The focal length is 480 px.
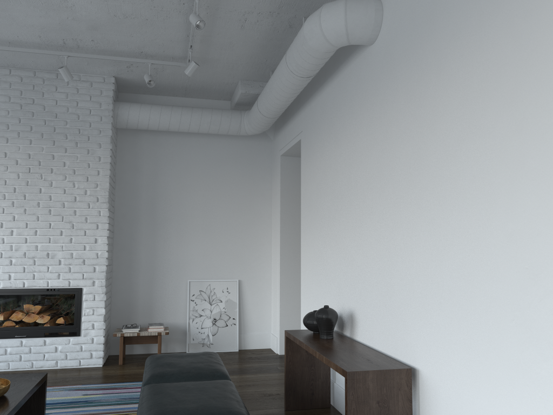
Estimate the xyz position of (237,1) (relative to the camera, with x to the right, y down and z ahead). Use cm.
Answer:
(-31, -164, 381)

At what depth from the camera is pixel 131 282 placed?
586 cm

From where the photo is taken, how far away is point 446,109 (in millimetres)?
2438

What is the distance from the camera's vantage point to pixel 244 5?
386 cm

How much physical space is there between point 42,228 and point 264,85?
295 centimetres

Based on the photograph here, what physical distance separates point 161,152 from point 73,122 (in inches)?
44.6

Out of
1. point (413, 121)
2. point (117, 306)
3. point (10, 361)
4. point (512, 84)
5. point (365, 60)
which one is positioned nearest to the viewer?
point (512, 84)

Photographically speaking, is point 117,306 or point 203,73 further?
point 117,306

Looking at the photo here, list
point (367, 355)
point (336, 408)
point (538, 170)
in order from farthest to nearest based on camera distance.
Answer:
point (336, 408)
point (367, 355)
point (538, 170)

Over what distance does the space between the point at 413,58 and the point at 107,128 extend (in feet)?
12.3

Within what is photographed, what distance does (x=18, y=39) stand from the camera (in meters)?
4.51

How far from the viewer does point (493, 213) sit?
2.07 m

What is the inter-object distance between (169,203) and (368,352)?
3706 millimetres

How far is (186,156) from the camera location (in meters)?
6.15

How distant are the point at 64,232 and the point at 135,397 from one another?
2.07 metres

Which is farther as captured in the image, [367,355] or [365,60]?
[365,60]

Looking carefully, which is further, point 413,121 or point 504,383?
point 413,121

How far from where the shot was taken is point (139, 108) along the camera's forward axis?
18.4 ft

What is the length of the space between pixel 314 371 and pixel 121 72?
379cm

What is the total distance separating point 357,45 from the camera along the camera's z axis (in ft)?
11.9

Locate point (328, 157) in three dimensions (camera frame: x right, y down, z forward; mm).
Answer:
(454, -440, 4215)

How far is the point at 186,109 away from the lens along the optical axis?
5733mm

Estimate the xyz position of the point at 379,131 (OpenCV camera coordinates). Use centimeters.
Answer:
(69, -51, 321)
